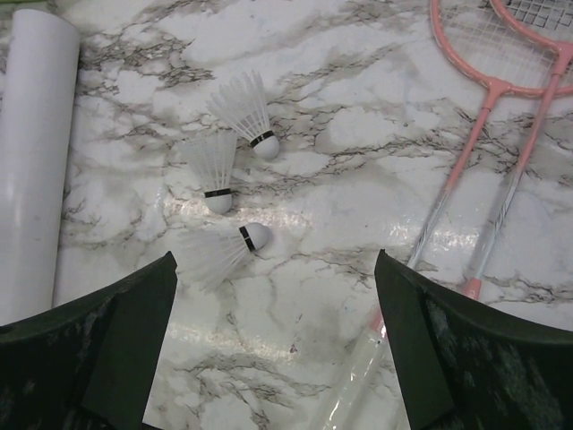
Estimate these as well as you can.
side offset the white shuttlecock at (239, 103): left by 4.2 cm
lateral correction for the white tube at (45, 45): left by 25.8 cm
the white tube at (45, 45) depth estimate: 37.9 cm
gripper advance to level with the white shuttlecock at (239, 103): 23.3 cm
